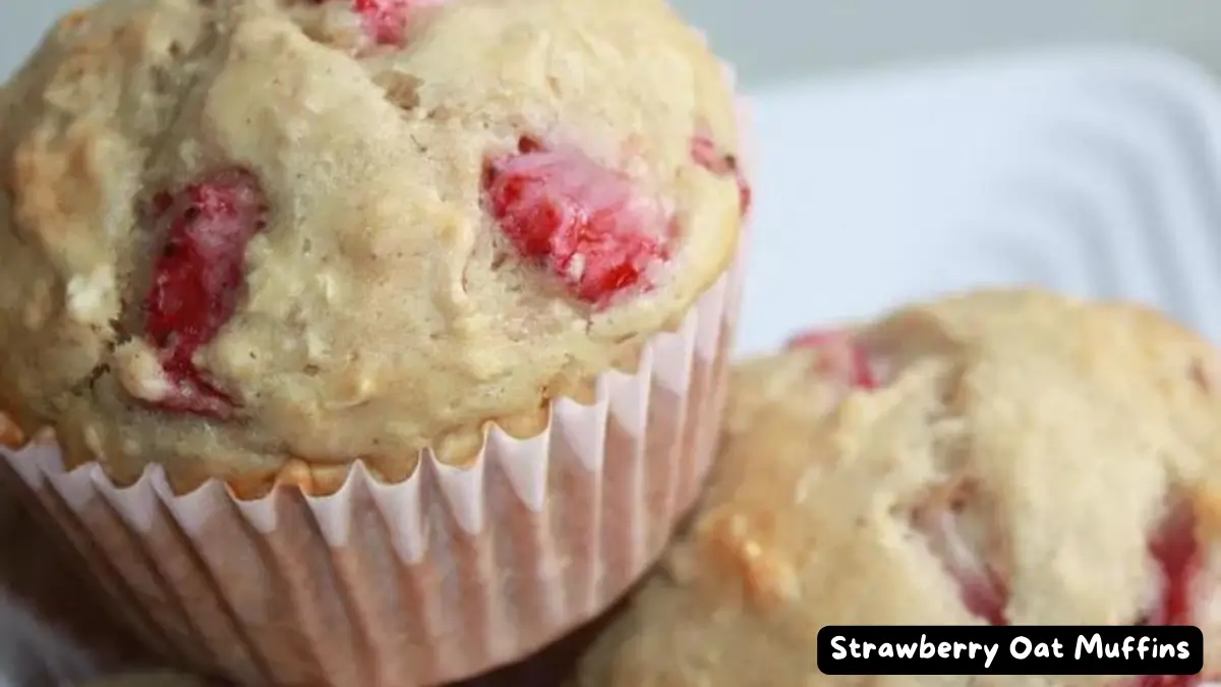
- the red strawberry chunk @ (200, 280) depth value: 0.195 metres
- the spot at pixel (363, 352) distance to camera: 0.195 metres
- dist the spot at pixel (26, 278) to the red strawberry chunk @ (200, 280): 0.018 metres
